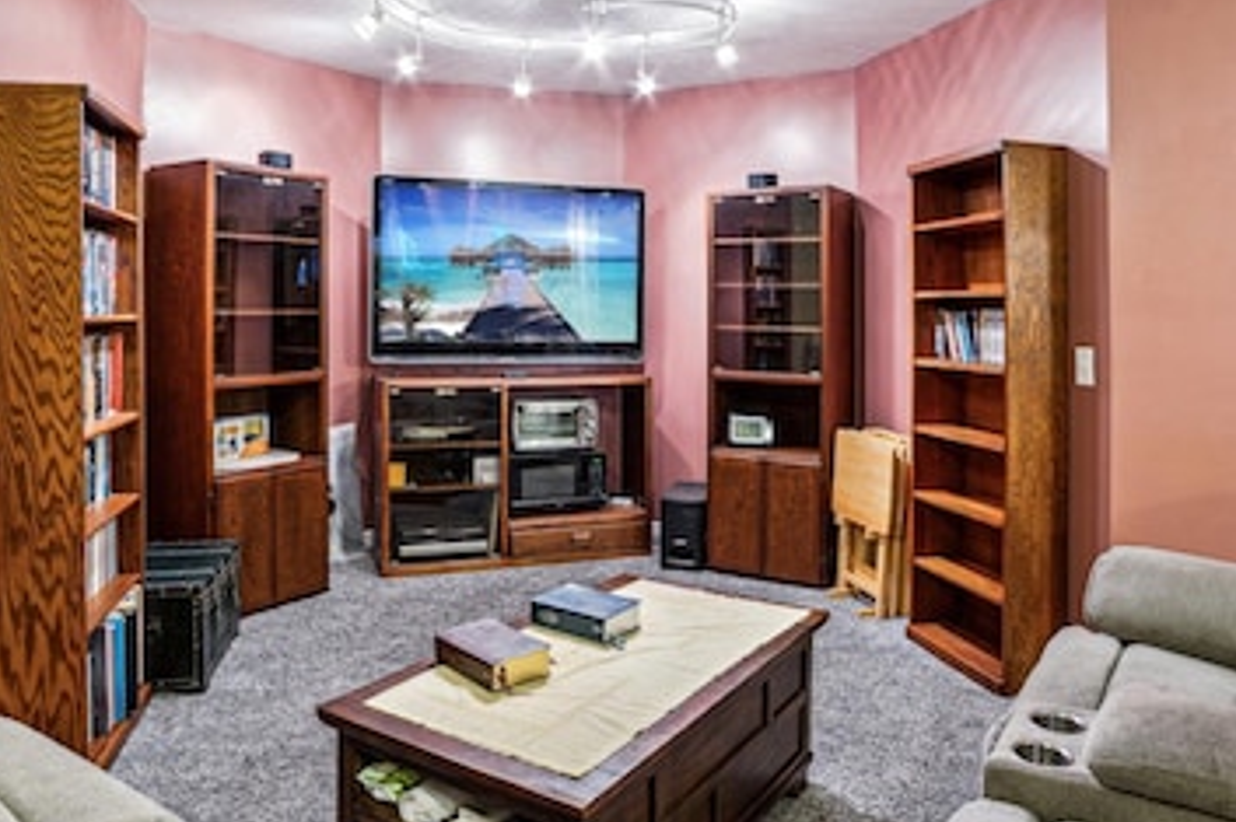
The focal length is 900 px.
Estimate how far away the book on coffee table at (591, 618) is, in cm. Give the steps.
Endpoints: (532, 598), (640, 627)
Actual span ≈ 29.7 cm
Apparent span = √((640 − 532)² + (627 − 598)²) = 112 px
Depth = focal length × actual span / apparent span = 900 × 29.7 / 112 = 238.7 cm
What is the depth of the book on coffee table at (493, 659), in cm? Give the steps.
Endpoints: (436, 634), (548, 676)
Actual span ≈ 27.7 cm
Apparent span = √((548 − 436)² + (676 − 634)²) = 120 px
Depth = focal length × actual span / apparent span = 900 × 27.7 / 120 = 207.8 cm
